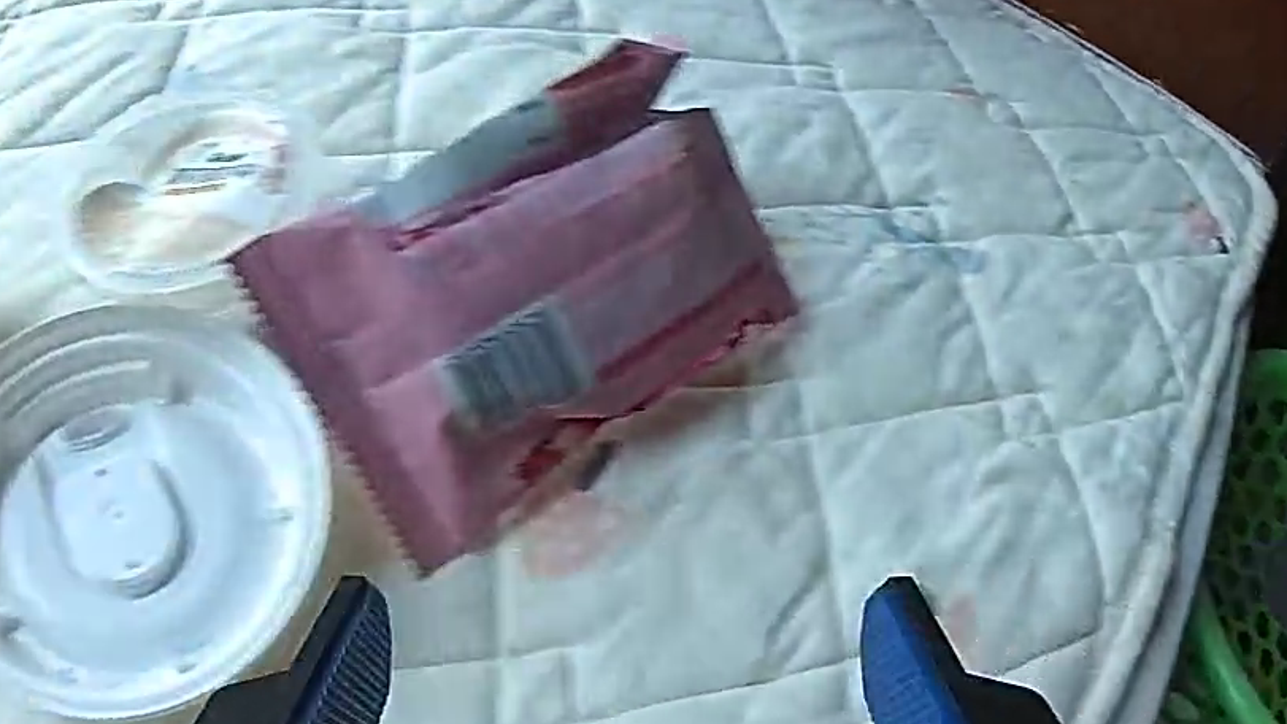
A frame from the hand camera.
If a tape measure were stretched from the white plastic lid at (122, 526) to the pink wrapper at (527, 304), which way would it unroll in the image, right or left?
Right.
Which sideways nudge to the white plastic lid at (122, 526) is the risky one with the pink wrapper at (527, 304) nearby, left or right from the camera's view?
Right.
With pixel rows counted downward from the top edge, which has the larger row number, the pink wrapper at (527, 304) or the white plastic lid at (122, 526)?
The white plastic lid.
